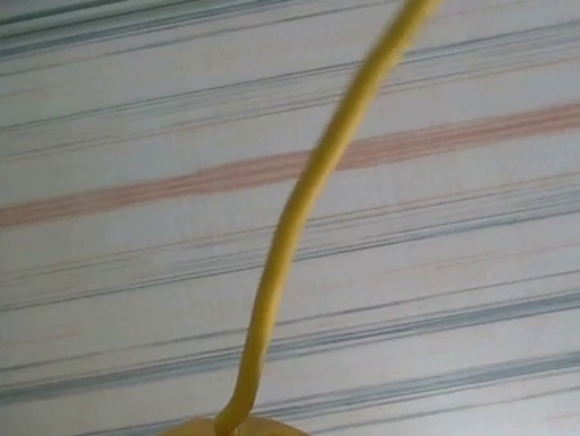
For this image, determine the depth of the spot at column 398, row 416. Answer in mm.
764 mm
Please give distance of the spot at column 329, row 96 from the spot at column 499, row 331. Answer in mm.
362 mm
Give me the range from the camera to the spot at column 52, row 10. Answer in mm.
787 mm
Work out how far the spot at column 499, row 331 is from the camera's viewpoint. Answer in mm.
783 mm
What is the depth value of the spot at column 0, row 54 (mm)?
792 mm
Estimate the true distance between the spot at column 98, row 178 and the spot at column 0, row 54. Answer in mm.
222 mm
How far off is the spot at column 98, row 178 from whoever took this picture (mm)?
779 mm
